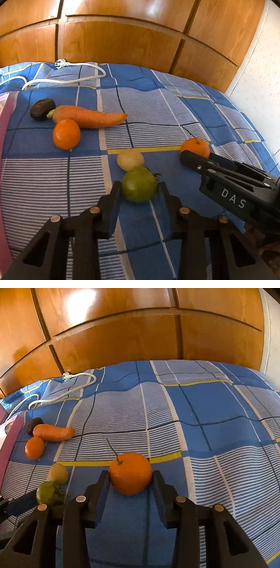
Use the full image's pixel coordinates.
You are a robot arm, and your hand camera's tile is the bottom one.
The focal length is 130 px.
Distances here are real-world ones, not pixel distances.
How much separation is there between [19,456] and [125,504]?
0.225 metres

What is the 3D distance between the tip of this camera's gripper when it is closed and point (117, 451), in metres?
0.040

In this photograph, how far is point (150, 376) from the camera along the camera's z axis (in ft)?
0.876

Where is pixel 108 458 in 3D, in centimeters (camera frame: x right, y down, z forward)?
(-3.8, 3.6, 15.0)

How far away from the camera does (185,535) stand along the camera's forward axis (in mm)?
44

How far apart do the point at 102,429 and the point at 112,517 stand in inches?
4.69

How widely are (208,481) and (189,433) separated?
0.064m

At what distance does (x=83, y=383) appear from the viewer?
297 millimetres

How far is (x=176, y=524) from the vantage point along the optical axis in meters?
0.060

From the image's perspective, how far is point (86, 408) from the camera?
227mm

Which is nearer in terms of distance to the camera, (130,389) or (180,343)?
(130,389)

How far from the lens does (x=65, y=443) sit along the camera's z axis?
17.9 cm

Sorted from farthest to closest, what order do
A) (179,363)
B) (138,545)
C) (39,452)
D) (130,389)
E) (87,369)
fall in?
(87,369) → (179,363) → (130,389) → (39,452) → (138,545)

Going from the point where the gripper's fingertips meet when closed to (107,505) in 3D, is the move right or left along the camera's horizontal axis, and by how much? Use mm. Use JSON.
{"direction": "left", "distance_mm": 23}

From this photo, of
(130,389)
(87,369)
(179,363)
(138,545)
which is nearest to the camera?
(138,545)

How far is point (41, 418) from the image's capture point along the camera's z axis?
22.9 centimetres

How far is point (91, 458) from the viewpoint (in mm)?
153

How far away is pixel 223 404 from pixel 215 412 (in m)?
0.030

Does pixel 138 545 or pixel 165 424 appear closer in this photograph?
pixel 138 545

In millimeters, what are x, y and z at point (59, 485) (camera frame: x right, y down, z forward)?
(-91, 64, 120)

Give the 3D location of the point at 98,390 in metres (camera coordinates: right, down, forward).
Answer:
(-0.087, -0.081, 0.262)

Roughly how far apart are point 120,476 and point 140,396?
0.151m

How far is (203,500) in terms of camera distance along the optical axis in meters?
0.098

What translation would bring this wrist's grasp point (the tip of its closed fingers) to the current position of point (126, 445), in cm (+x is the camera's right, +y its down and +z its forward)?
(-0.9, -2.5, 3.4)

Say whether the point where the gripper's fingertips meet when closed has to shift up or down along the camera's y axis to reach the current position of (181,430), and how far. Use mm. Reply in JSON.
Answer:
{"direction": "up", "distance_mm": 44}

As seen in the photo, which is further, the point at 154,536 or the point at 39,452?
the point at 39,452

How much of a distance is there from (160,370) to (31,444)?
0.304m
